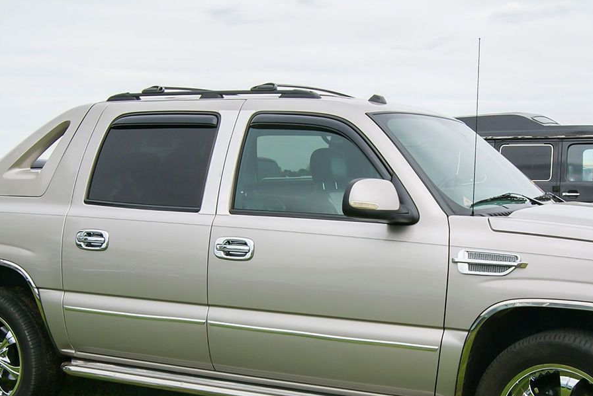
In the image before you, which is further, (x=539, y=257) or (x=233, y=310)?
(x=233, y=310)

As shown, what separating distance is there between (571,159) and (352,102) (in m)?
8.23

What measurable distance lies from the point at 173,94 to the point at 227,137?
76 centimetres

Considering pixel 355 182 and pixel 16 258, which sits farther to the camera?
pixel 16 258

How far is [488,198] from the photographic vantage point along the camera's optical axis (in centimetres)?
386

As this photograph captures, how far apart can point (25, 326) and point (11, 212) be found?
684 mm

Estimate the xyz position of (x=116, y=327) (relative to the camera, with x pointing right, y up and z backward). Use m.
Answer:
(-1.00, -0.72, -4.30)

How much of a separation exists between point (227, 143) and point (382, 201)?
112 cm

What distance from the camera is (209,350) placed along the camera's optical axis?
4036 millimetres

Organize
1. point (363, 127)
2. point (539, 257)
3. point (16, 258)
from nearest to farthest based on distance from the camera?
point (539, 257) < point (363, 127) < point (16, 258)

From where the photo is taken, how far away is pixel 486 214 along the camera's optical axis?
3616mm

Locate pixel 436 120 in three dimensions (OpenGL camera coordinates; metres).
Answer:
(0.82, 0.45, -4.49)

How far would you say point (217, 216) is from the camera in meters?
4.05

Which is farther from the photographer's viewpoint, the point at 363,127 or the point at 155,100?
the point at 155,100

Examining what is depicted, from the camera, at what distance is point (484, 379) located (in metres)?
3.40

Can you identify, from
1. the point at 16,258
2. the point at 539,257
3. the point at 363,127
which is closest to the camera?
the point at 539,257

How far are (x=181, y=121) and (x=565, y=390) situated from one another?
8.27ft

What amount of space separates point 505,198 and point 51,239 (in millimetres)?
2563

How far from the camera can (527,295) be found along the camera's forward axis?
10.8ft

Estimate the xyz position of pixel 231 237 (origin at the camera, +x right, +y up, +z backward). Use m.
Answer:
(-0.33, -0.20, -3.95)

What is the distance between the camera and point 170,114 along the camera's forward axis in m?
4.49

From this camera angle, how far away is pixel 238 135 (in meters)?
4.20

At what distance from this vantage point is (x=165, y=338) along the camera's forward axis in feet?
13.6
